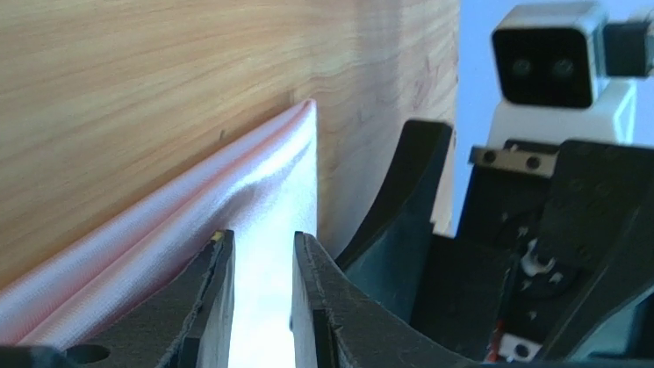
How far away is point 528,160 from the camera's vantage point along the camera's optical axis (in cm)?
26.0

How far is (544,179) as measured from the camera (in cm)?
25.7

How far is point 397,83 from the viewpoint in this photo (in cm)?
34.0

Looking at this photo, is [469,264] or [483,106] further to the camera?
[483,106]

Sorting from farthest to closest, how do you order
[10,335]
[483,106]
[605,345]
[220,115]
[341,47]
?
[483,106], [341,47], [605,345], [220,115], [10,335]

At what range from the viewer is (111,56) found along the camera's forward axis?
112mm

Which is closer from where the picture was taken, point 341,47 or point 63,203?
point 63,203

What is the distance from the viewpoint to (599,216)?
0.229 meters

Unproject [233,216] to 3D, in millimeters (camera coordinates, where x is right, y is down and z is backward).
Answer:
(-27, 9, -159)

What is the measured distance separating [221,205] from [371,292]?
4.23 inches

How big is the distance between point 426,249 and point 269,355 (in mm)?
102

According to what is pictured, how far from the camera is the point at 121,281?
0.115 metres

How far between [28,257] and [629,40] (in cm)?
23.9

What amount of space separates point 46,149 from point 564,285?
20.8cm

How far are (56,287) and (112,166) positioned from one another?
0.027 metres

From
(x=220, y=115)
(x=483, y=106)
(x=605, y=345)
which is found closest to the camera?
(x=220, y=115)

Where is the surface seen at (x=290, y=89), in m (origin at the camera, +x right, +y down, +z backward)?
(-0.013, -0.033, -0.198)

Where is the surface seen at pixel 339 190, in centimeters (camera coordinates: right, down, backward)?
(0.5, 0.3, -25.7)

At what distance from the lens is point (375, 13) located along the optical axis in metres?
0.284

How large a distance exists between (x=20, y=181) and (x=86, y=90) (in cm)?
2.3

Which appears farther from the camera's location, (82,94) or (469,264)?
(469,264)

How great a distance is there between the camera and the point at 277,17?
0.183 metres

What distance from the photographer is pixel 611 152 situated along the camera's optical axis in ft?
0.762
